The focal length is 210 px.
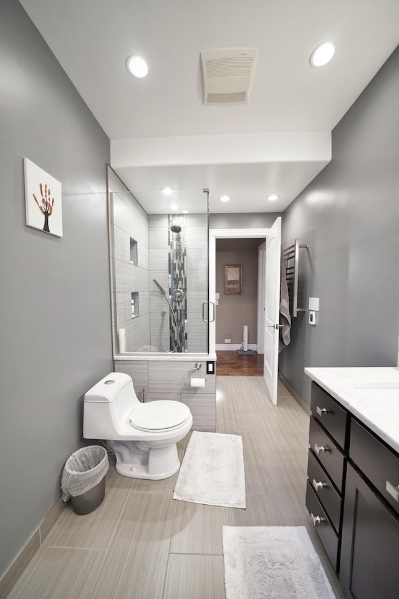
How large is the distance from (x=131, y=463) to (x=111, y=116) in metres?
2.61

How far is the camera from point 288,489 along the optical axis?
1.42 meters

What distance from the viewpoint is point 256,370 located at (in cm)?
349

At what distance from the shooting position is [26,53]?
104 centimetres

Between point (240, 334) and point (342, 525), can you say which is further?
point (240, 334)

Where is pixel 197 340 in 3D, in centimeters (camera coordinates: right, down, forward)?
(-2, 45, 233)

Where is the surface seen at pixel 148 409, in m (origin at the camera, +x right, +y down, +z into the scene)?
(-0.39, 0.83, 1.60)

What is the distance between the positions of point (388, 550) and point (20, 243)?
5.77 feet

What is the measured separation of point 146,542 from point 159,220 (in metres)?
2.71

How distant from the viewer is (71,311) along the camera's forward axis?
53.7 inches

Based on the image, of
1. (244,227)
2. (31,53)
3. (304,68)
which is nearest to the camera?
(31,53)

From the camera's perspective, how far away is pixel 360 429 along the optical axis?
0.77 meters

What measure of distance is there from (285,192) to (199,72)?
152 centimetres

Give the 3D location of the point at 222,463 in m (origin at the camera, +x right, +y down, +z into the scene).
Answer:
(0.18, 1.23, 1.60)

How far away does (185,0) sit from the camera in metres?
1.01

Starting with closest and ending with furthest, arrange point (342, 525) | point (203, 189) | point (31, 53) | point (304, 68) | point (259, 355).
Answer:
point (342, 525) < point (31, 53) < point (304, 68) < point (203, 189) < point (259, 355)

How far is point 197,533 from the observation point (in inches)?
45.4

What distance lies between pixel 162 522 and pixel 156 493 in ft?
0.63

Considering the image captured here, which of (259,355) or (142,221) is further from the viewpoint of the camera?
(259,355)

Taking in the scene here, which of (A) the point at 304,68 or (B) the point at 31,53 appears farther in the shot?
(A) the point at 304,68

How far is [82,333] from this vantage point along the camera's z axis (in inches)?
58.7

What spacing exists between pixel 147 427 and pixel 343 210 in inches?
84.2

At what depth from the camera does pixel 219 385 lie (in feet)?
9.71
